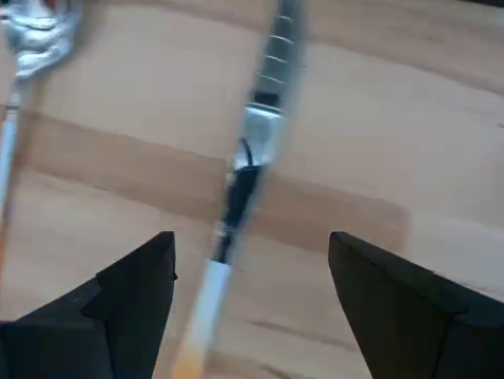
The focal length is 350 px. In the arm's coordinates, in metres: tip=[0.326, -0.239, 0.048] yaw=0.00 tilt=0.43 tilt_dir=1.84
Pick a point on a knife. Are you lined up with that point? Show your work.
Knife: pixel (265, 113)
Going straight down, the gripper lands at: (261, 236)
Gap right in the picture ≈ 0.002 m
Gap up in the picture ≈ 0.058 m
Picture right, in the arm's axes = (cos(yaw), sin(yaw)) = (cos(0.00), sin(0.00)) = (1.000, 0.000)
Picture up, in the arm's axes = (-sin(yaw), cos(yaw)) = (0.000, 1.000)
Move = gap right * picture right + gap up * picture up = 0.002 * (1.000, 0.000) + 0.058 * (0.000, 1.000) = (0.002, 0.058) m
Goal = tip + move = (0.326, -0.239) + (0.002, 0.058) = (0.328, -0.181) m
Distance to move = sqrt(0.002^2 + 0.058^2) = 0.058 m
Lined up (within 0.02 m)? 0.058 >= 0.02, so no
